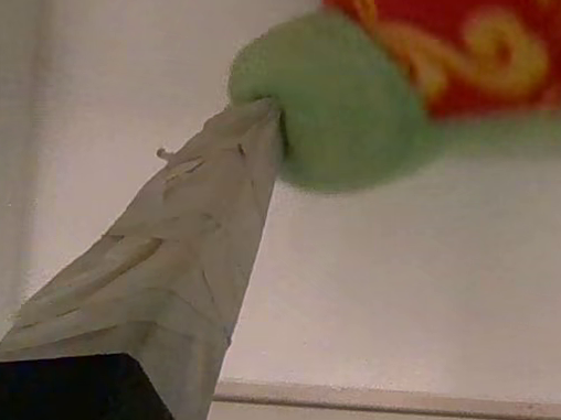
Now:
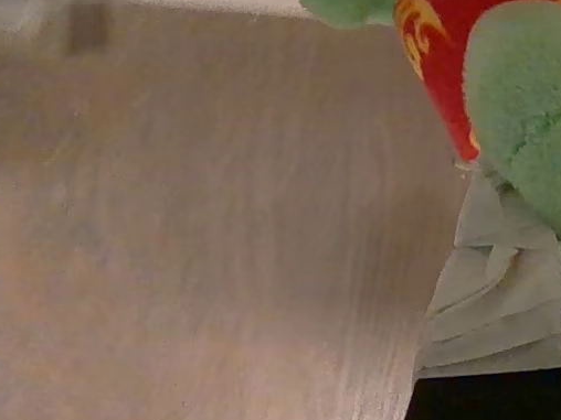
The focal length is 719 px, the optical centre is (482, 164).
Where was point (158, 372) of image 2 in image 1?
out of view
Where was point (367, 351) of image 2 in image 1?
out of view
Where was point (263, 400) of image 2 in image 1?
out of view
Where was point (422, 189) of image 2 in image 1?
out of view
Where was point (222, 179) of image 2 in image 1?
out of view
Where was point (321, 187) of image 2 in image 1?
out of view
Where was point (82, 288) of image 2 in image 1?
out of view
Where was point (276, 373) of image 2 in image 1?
out of view
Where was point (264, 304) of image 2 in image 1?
out of view
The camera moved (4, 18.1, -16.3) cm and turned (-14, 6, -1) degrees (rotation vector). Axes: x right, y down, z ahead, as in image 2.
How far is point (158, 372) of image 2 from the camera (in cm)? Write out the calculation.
Match in image 1: out of view, so can't triangulate
Estimated depth ≈ 48.0 cm
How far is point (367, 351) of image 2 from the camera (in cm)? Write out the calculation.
Match in image 1: out of view, so can't triangulate
Estimated depth ≈ 48.9 cm
